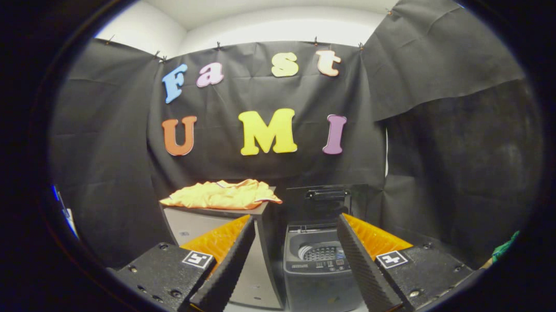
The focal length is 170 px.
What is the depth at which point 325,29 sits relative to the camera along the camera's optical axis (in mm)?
983

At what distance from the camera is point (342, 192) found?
641 millimetres

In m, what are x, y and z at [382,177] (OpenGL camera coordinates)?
(0.674, -0.167, -0.924)

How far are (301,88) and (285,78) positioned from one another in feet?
0.45

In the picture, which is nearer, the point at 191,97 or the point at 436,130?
the point at 436,130

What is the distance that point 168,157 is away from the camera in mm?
1080

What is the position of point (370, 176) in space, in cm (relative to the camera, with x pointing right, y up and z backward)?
(60.5, -16.0, -97.7)

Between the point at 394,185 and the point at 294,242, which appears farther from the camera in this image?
the point at 394,185

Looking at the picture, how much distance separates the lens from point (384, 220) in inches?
33.78

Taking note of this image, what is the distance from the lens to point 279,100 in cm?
103.8

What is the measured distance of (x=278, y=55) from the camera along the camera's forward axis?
102.2 cm

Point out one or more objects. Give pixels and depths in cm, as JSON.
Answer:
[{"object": "yellow-orange garment", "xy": [222, 195], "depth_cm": 52.7}, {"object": "grey cabinet", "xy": [198, 225], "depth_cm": 44.9}, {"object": "drum", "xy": [321, 251], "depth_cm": 53.1}]

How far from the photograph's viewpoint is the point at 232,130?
1.05 metres

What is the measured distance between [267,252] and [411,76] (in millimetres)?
1036

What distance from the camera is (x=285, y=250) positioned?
0.56 metres

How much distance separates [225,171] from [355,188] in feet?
2.65

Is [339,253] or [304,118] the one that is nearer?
[339,253]

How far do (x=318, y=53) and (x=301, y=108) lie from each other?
0.55m
